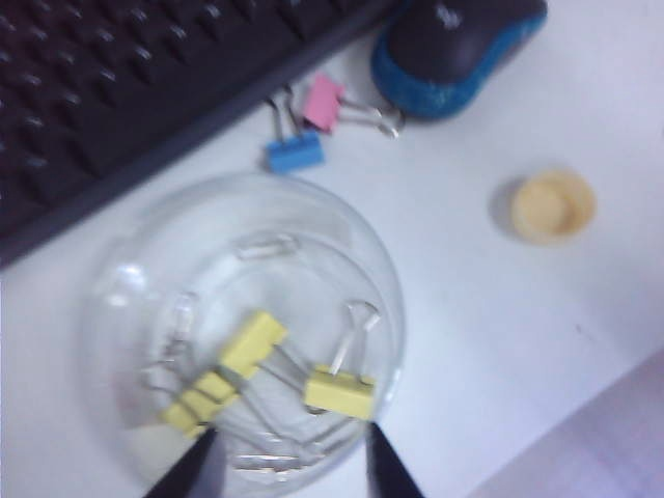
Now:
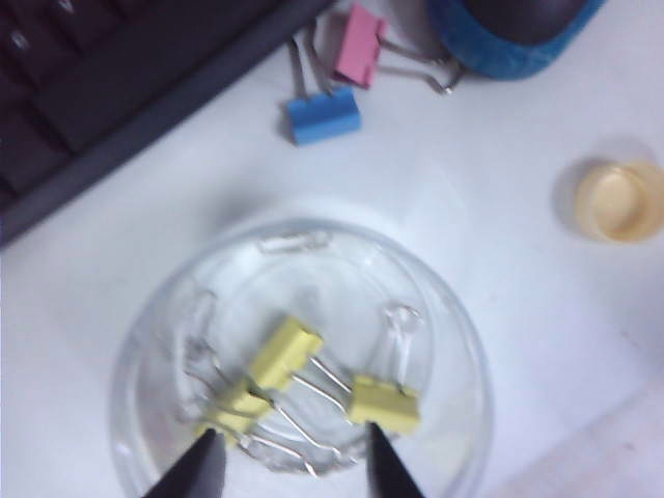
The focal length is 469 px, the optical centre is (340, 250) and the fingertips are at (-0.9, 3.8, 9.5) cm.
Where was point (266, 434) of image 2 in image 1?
[231, 425]
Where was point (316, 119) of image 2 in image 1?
[288, 151]
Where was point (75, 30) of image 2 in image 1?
[113, 92]
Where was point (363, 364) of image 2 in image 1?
[324, 356]
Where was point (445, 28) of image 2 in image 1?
[383, 81]
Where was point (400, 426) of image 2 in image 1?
[359, 411]
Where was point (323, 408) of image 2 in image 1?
[286, 399]
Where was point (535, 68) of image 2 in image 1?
[457, 106]
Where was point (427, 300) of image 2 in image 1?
[384, 297]
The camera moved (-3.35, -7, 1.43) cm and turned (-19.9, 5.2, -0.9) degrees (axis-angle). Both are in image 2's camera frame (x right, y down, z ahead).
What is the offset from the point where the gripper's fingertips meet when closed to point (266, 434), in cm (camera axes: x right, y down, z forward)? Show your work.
In image 1: (231, 425)
Lens distortion: small
Corrected for the turn = (231, 425) rotated by (19.9, -5.2, 0.9) degrees = (192, 255)
Disparity in y = 255 - 434 = -179 px
Pixels from centre = 255 - 250 = 5 px
Depth = (focal length * move down - pixels from centre * move ahead) / disparity = (469 * (-7) - 5 * 1.43) / (-179) = (-3283 - 7.15) / (-179) = -3290.15 / (-179) = 18.4 cm
Right of the camera = (x - centre x) * depth / focal length = (266 - 340) * 18.4 / 469 = -2.9 cm
Down from the camera = (y - centre y) * depth / focal length = (434 - 250) * 18.4 / 469 = 7.2 cm
Offset = (right, down, depth) - fingertips = (-2.9, 7.2, 18.4) - (-0.9, 3.8, 9.5) = (-2.0, 3.4, 8.9) cm
Would closing now pinch that exact spot? no
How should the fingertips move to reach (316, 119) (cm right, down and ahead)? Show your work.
In image 1: (288, 151)
Lens distortion: small
Corrected for the turn = (288, 151) rotated by (19.9, -5.2, 0.9) degrees = (236, -46)
Disparity in y = -46 - 119 = -165 px
Pixels from centre = -46 - 250 = -296 px
Depth = (focal length * move down - pixels from centre * move ahead) / disparity = (469 * (-7) - (-296) * 1.43) / (-165) = (-3283 - (-423.28)) / (-165) = -2859.72 / (-165) = 17.3 cm
Right of the camera = (x - centre x) * depth / focal length = (316 - 340) * 17.3 / 469 = -0.9 cm
Down from the camera = (y - centre y) * depth / focal length = (119 - 250) * 17.3 / 469 = -4.8 cm
Offset = (right, down, depth) - fingertips = (-0.9, -4.8, 17.3) - (-0.9, 3.8, 9.5) = (0.0, -8.6, 7.8) cm
Would closing now pinch that exact spot? no
